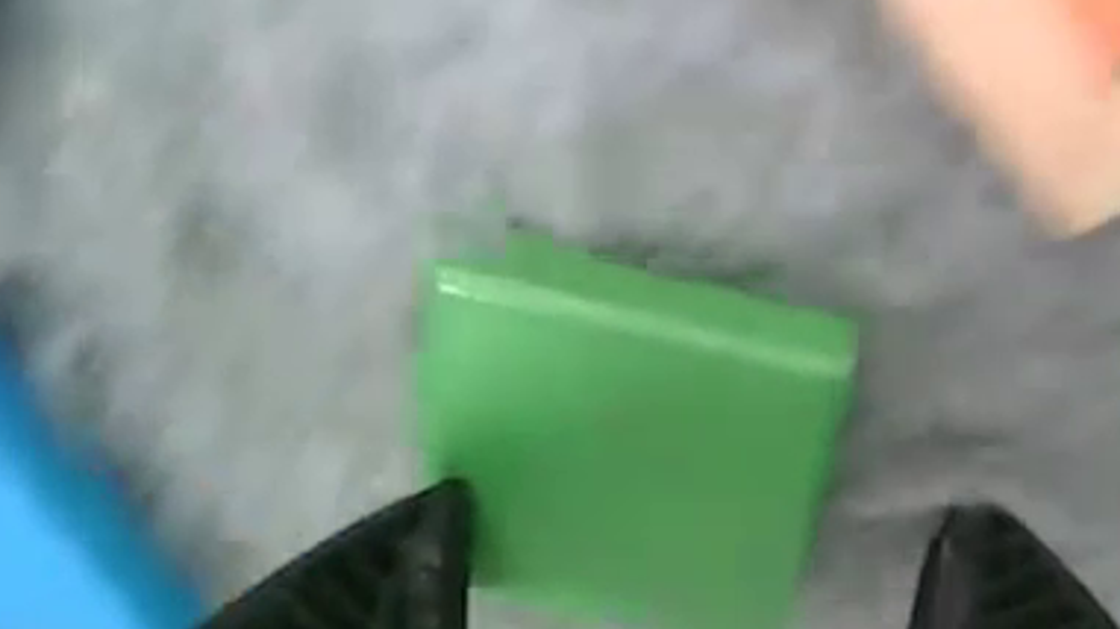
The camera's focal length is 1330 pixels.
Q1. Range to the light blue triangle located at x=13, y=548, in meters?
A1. Approx. 0.12 m.

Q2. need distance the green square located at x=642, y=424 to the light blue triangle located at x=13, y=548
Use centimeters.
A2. Approx. 6 cm.

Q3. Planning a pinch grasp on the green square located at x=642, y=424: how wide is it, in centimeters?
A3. Approx. 3 cm.

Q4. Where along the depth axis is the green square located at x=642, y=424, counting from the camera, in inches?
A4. Approx. 4 in.

